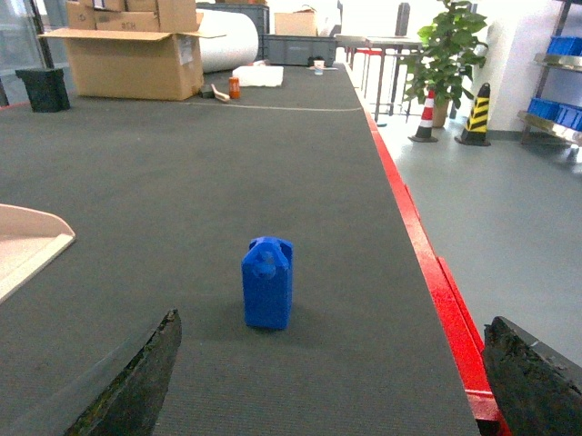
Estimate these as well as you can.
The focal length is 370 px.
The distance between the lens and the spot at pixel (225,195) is 0.697 m.
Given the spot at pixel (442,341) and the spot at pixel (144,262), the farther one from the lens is the spot at pixel (144,262).
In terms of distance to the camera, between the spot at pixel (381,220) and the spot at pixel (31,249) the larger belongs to the spot at pixel (381,220).
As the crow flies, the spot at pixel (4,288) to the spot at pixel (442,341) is 0.499 m.
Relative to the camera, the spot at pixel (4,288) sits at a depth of 0.426 m.
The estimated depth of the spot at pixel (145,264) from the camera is 0.488 m.
